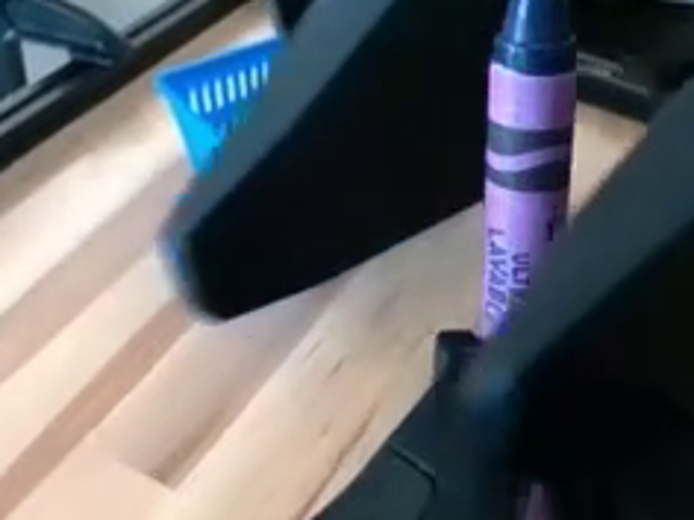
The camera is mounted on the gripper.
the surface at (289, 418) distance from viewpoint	38.5 cm.
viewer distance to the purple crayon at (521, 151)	9.1 cm.
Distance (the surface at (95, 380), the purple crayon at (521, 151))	33.2 cm.
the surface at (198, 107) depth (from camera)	46.9 cm.
